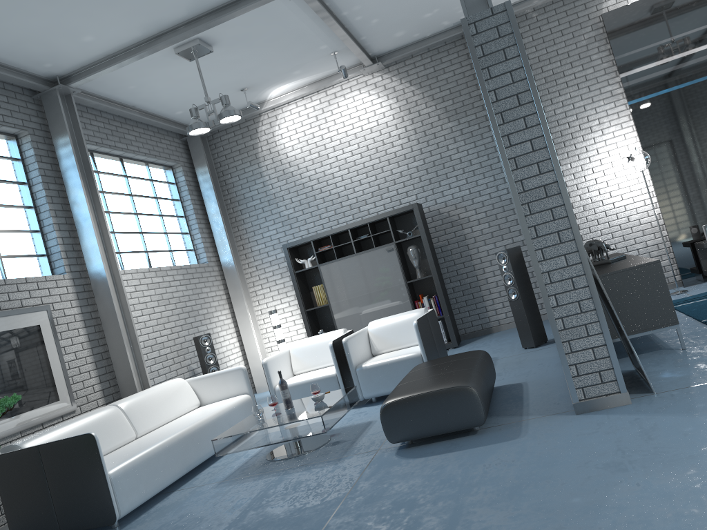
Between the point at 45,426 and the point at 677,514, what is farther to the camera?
the point at 45,426

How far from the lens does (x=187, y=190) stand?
8.81 metres

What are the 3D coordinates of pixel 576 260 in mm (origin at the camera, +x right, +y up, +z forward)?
(1321, 27, 3632)

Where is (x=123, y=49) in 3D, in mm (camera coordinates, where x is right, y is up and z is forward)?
(-2276, 2139, 6071)

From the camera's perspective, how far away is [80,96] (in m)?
6.72

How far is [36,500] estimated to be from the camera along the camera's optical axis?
13.4ft

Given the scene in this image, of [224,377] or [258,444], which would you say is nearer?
[258,444]

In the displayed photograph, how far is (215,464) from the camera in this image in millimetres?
5082

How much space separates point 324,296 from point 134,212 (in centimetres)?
267

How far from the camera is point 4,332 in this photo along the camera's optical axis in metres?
5.18

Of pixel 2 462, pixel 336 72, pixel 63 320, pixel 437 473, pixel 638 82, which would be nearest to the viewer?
pixel 437 473

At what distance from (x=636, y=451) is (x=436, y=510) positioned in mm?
974

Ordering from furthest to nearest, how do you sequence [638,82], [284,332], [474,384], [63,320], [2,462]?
1. [284,332]
2. [638,82]
3. [63,320]
4. [2,462]
5. [474,384]

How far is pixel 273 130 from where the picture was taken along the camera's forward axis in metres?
8.94

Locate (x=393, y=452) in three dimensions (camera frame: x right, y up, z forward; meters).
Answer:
(0.26, -1.21, 3.96)

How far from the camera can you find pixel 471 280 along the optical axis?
27.1 ft

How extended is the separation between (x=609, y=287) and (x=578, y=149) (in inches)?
147

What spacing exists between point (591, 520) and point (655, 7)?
7032 millimetres

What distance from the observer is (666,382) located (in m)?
3.80

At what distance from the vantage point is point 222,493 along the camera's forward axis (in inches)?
163

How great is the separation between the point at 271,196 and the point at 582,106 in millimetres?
4400

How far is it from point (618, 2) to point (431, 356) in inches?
206

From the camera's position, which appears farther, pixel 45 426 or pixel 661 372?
pixel 45 426
